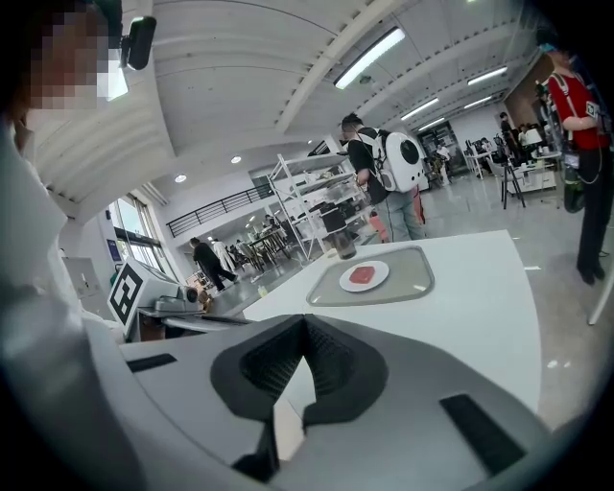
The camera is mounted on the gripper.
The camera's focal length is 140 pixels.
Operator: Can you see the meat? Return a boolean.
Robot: True
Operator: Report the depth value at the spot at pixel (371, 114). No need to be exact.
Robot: 298 centimeters.
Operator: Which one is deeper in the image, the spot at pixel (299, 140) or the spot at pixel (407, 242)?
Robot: The spot at pixel (299, 140).
